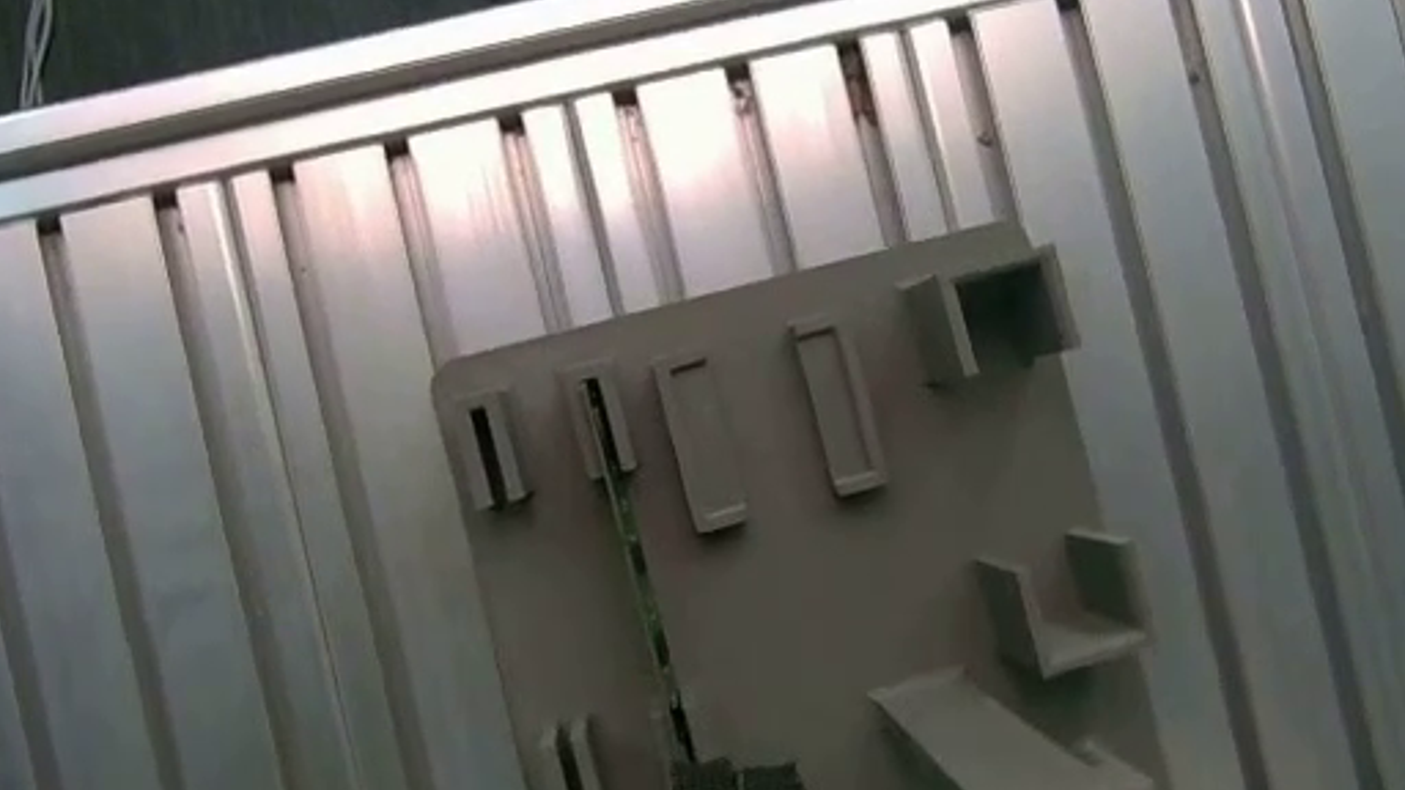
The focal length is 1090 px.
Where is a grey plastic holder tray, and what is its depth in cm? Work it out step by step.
Position in the image: (898, 599)
Endpoints: (511, 704), (1133, 554)
Span in the image = sqrt((1133 - 511)**2 + (704 - 554)**2) = 640 px
Real span ~ 20.1 cm
Depth = focal length * real span / span in the image = 1090 * 20.1 / 640 = 34.2 cm
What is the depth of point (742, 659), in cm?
35.9
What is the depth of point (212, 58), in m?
1.177
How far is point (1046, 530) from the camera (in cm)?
36.3
